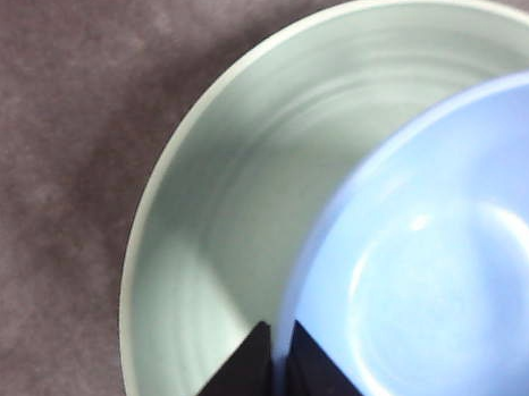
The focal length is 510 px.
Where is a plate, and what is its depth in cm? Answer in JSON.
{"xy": [250, 167], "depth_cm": 17.7}
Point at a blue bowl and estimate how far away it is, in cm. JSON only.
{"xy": [464, 277], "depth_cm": 16.6}
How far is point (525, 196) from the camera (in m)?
0.16
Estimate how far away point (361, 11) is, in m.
0.16
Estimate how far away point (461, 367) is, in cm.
16.5
